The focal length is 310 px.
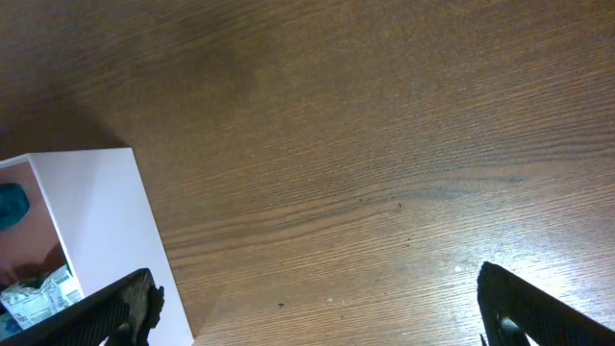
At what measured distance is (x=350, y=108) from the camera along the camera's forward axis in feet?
0.819

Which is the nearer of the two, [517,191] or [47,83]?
[517,191]

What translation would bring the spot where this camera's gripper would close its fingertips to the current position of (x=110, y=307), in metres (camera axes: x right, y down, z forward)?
(-0.046, -0.003, -0.021)

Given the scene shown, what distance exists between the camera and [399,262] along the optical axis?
26.1cm

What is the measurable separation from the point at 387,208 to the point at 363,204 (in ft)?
0.065

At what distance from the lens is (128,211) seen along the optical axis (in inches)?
9.74

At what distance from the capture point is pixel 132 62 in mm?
266

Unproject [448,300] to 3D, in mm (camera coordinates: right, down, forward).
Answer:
(120, 108, 260)

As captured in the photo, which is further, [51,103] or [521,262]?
[51,103]

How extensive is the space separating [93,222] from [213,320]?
0.141 m

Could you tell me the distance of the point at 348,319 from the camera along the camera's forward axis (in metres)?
0.272

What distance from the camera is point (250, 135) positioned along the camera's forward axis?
0.261 metres

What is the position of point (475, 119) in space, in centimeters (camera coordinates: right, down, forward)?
(13.2, -4.0, 24.0)

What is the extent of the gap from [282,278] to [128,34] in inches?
9.79

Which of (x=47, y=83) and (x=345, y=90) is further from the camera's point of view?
(x=47, y=83)

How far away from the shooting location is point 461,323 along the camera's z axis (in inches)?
10.28

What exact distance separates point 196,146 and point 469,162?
0.736 ft

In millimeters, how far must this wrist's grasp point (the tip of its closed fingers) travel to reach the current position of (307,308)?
200

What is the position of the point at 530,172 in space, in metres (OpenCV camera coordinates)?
(0.176, 0.000, 0.240)

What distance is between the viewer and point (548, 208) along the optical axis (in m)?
0.242

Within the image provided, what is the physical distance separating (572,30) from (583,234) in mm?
155

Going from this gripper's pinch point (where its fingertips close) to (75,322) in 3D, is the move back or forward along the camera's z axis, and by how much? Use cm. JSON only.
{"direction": "back", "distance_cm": 3.0}

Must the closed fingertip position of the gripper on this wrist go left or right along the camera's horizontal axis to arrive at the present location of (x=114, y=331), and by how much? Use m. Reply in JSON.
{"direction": "left", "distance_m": 0.047}

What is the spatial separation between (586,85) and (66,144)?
1.414 feet

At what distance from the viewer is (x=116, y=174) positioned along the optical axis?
247 millimetres
